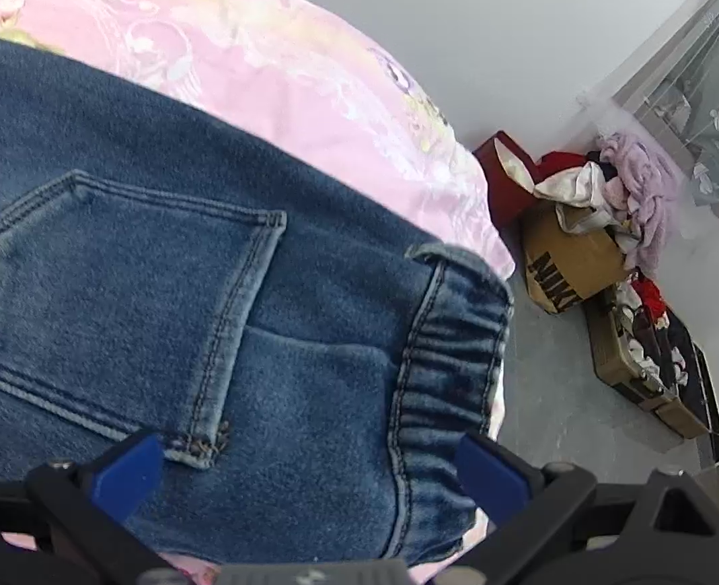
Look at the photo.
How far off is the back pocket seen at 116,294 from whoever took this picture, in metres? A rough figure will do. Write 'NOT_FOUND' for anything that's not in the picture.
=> 0.22 m
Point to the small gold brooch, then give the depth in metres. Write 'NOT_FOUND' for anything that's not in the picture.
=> NOT_FOUND
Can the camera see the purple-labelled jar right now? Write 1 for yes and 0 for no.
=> 0
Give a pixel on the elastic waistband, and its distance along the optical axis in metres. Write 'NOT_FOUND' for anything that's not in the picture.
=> 445,389, 0.21 m
